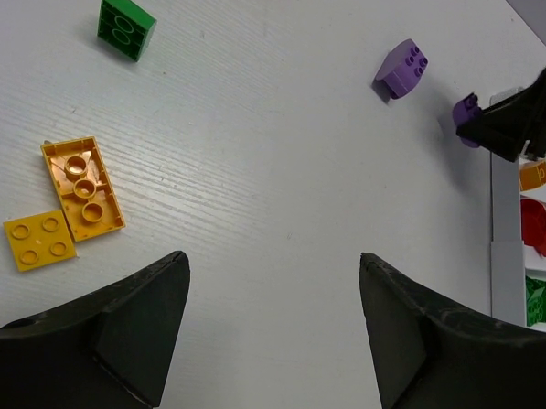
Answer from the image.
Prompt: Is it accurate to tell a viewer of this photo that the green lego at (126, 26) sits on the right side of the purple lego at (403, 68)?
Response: no

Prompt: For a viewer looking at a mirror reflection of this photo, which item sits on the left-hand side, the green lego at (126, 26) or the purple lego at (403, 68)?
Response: the purple lego

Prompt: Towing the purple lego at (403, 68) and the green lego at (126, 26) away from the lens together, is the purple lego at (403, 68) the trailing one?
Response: no

